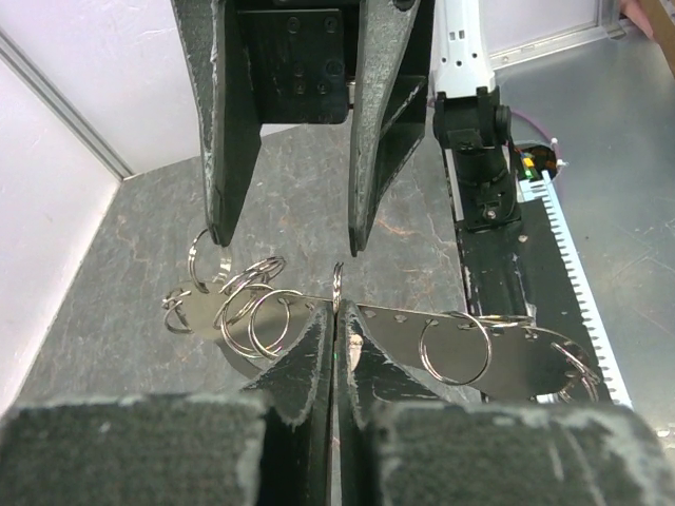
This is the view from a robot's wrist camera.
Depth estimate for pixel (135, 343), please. About 69.4 centimeters
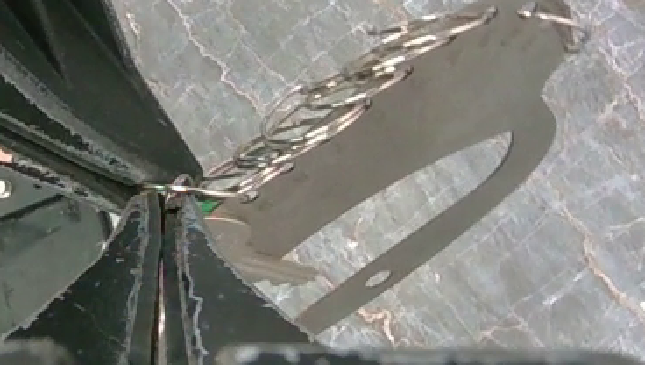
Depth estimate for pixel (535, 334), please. About 34.7 centimeters
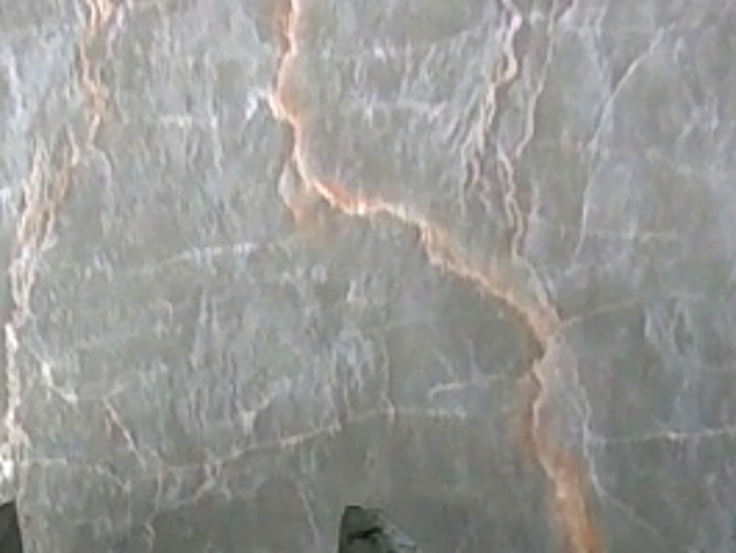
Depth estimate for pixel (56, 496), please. About 16.8 centimeters
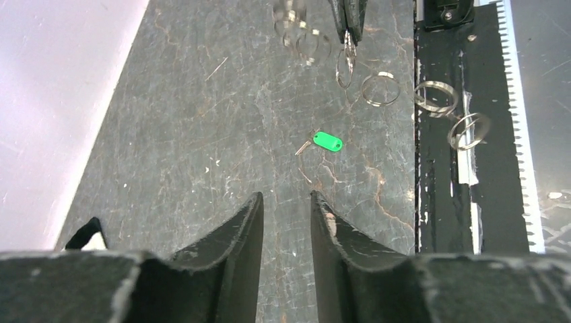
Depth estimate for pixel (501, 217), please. About 33.9 centimeters
